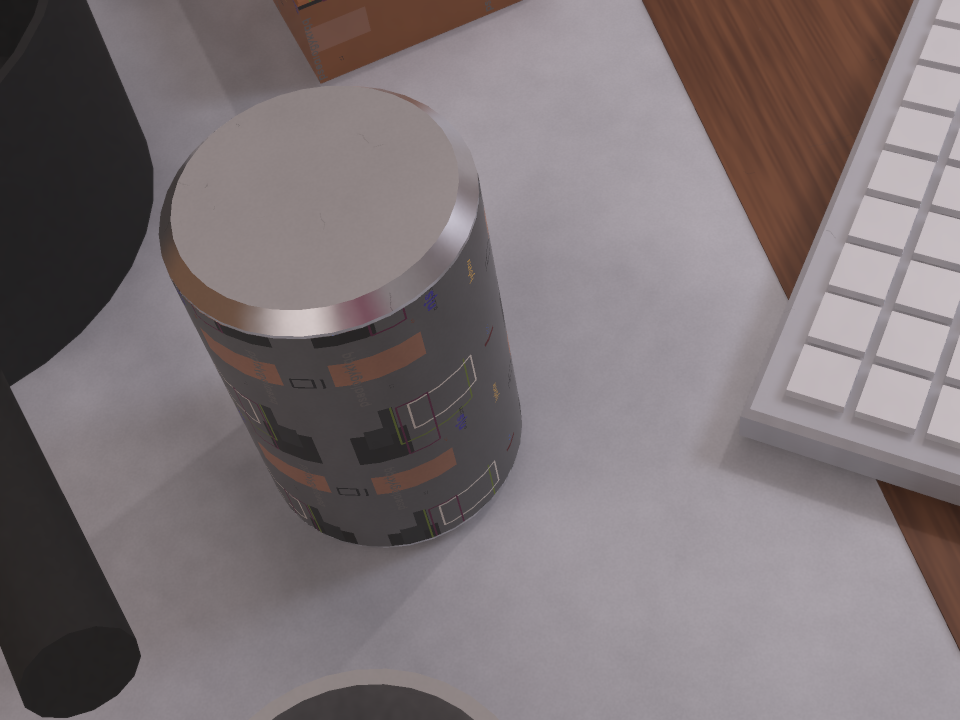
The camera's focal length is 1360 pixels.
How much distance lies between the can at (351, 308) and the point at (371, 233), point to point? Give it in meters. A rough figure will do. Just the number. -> 0.02
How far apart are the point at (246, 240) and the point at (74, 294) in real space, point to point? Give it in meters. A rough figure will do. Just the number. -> 0.14
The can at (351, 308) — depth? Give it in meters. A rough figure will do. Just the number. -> 0.29
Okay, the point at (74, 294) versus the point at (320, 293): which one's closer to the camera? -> point at (320, 293)
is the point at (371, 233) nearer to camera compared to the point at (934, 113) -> yes
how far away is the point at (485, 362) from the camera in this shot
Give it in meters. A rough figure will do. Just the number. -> 0.33
